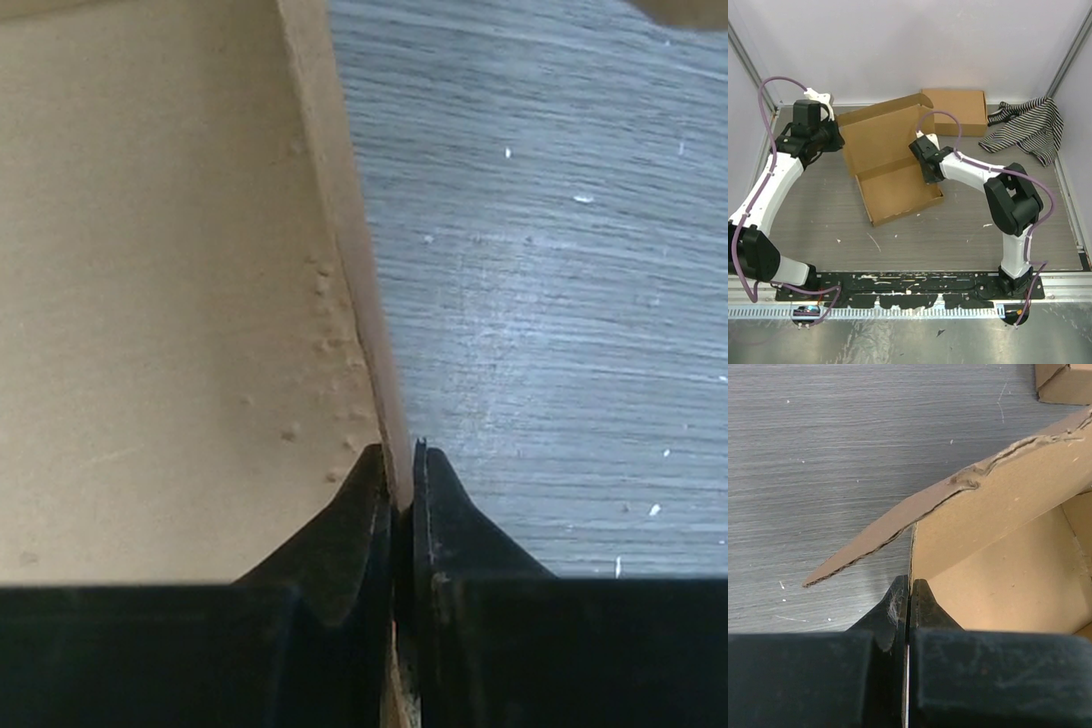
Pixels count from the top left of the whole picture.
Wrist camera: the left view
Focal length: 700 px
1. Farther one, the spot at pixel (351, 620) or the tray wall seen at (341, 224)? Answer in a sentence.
Of the spot at pixel (351, 620) and the tray wall seen at (341, 224), the one with the larger depth is the tray wall seen at (341, 224).
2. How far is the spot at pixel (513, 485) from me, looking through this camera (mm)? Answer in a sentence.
The spot at pixel (513, 485) sits 186 millimetres from the camera.
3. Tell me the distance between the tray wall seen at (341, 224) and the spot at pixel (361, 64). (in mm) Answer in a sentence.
distance from the tray wall seen at (341, 224) to the spot at pixel (361, 64) is roughly 34 millimetres
